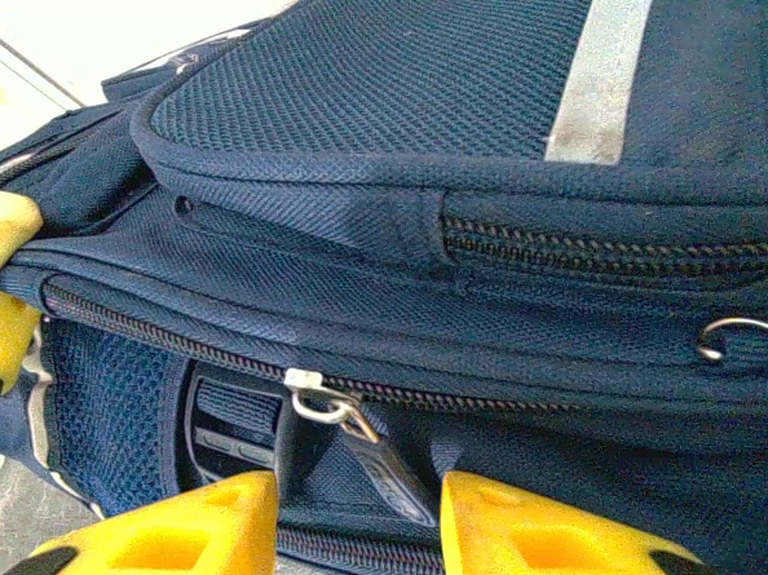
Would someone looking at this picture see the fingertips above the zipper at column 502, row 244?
no
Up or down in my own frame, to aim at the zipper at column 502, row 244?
up
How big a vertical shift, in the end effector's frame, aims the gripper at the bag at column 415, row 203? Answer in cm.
up by 5.3
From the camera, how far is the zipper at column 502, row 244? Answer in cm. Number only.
7.4
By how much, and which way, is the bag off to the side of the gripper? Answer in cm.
right by 0.8
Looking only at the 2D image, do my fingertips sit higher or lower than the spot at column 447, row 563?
higher
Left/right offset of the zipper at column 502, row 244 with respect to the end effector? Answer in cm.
right by 2.0
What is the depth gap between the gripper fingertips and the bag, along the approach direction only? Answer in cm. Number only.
0.6
